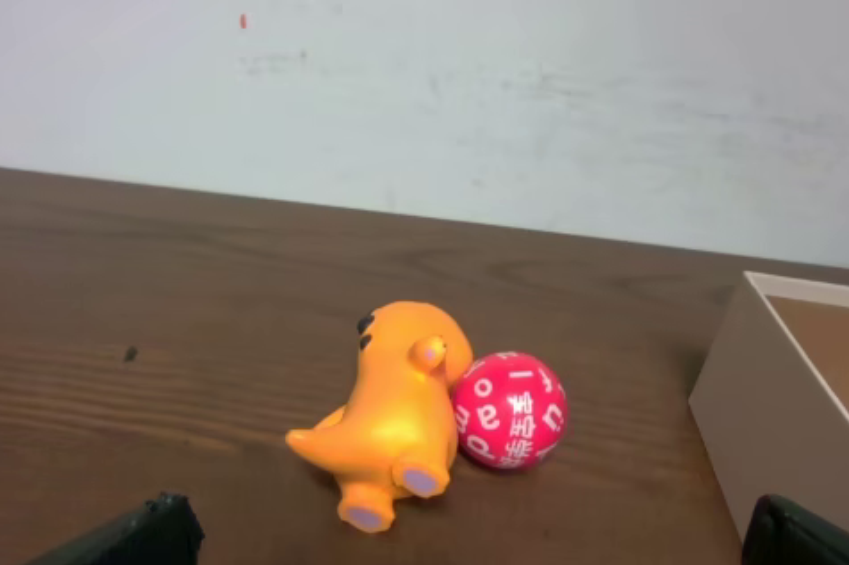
If the arm picks up objects in order from the right of the image to the left, which does it grab first, the red numbered ball or the orange dinosaur?
A) the red numbered ball
B) the orange dinosaur
Answer:
A
If the red numbered ball should be pushed away from the orange dinosaur, do the fingers go on its right or left side in the camera image?
A) right
B) left
Answer:
B
